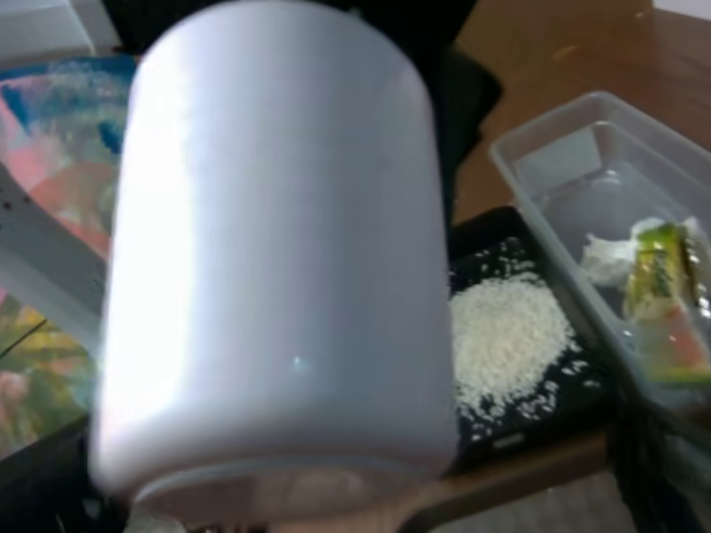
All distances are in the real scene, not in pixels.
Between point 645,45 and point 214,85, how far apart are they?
2.836ft

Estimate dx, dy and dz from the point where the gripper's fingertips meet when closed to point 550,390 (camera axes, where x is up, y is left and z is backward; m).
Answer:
(-0.068, -0.159, -0.298)

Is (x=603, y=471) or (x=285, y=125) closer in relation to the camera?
(x=285, y=125)

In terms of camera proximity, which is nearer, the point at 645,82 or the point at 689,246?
the point at 689,246

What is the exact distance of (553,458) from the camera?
35.2cm

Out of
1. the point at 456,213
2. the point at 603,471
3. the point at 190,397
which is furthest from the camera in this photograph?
the point at 456,213

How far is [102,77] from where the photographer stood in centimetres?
86.9

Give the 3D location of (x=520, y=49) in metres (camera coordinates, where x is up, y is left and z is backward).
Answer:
(0.387, -0.295, -0.843)

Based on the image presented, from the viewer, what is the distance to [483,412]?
0.409 meters

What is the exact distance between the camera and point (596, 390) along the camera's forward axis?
14.68 inches

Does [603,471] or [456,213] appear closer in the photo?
[603,471]

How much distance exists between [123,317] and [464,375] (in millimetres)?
407

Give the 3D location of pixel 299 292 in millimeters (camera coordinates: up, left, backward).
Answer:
(-4, 8, -70)

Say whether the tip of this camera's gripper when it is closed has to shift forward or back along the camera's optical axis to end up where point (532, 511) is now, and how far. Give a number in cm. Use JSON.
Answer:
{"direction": "forward", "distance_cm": 23.9}

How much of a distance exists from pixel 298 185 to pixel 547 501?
345mm

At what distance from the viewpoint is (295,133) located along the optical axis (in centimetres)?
7.9

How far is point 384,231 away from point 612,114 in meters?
0.511

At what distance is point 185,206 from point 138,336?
0.021 metres

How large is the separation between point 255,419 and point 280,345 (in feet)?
0.033

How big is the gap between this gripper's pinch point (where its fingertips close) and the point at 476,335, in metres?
0.397

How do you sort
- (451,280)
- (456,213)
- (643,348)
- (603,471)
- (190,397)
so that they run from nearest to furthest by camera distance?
1. (190,397)
2. (603,471)
3. (643,348)
4. (451,280)
5. (456,213)

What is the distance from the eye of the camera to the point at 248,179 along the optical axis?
0.249ft

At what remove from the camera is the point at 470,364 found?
45.2 cm

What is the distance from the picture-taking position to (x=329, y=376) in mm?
66

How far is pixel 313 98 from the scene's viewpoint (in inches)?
3.23

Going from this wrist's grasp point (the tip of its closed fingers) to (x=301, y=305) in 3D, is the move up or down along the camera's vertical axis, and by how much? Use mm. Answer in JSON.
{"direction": "up", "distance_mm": 29}

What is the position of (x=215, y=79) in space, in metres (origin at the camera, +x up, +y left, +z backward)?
(0.032, 0.024, -0.083)
